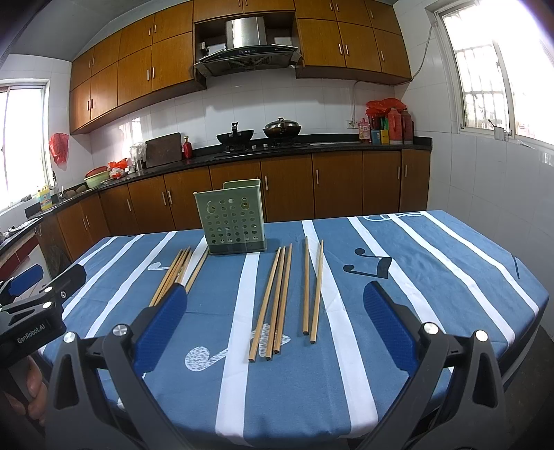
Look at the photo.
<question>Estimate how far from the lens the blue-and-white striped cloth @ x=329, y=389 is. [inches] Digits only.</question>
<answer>6.6</answer>
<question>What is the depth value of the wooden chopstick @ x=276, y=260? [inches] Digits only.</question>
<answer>15.9</answer>
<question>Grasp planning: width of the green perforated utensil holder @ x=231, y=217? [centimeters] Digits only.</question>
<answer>12.9</answer>
